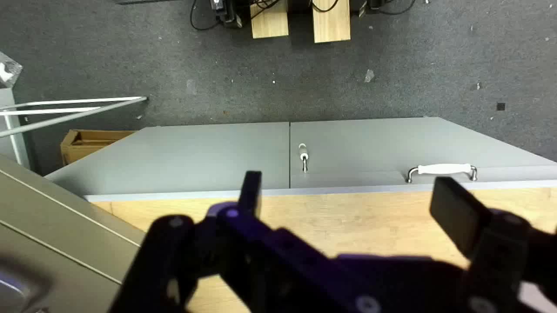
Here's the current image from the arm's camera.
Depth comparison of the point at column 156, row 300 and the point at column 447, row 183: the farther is the point at column 447, row 183.
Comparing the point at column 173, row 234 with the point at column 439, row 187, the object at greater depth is the point at column 439, row 187.
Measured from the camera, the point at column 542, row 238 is 11.3 cm away.
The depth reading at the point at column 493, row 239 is 9.6 cm.
